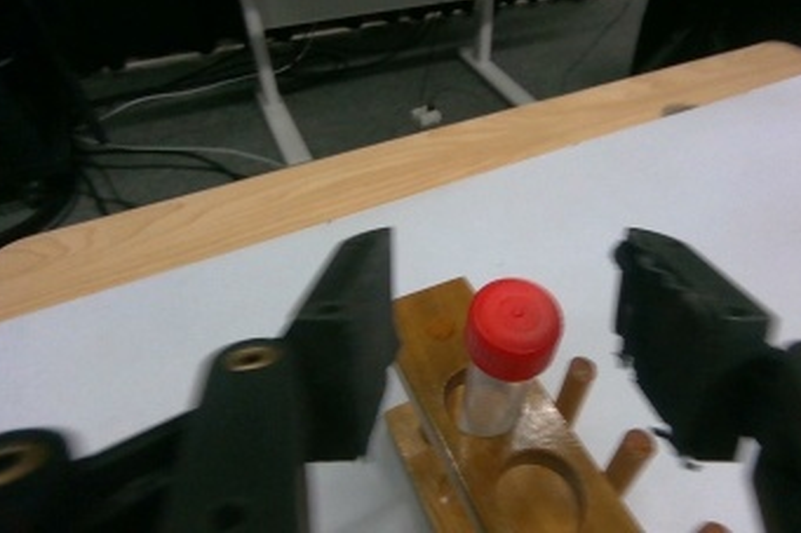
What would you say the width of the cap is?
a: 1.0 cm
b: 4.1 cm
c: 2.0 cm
c
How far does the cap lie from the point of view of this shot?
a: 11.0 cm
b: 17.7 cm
a
